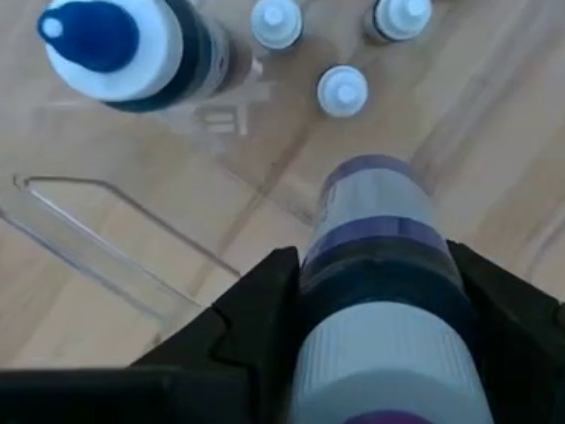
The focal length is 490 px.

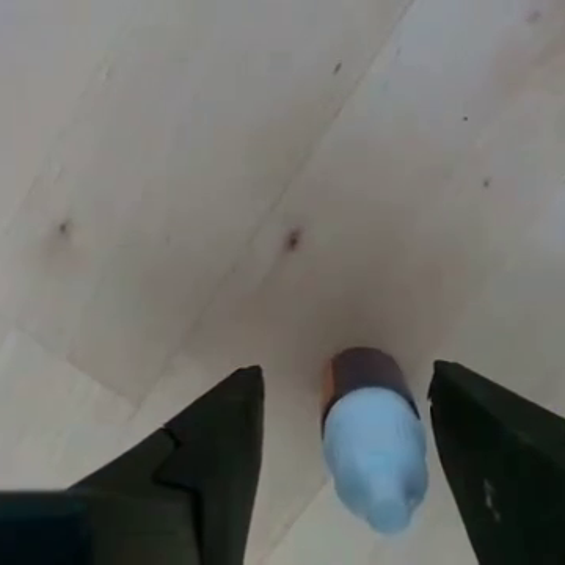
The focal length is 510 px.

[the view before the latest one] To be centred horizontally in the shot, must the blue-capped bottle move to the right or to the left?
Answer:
Right
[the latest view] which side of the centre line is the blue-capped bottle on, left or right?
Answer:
Right
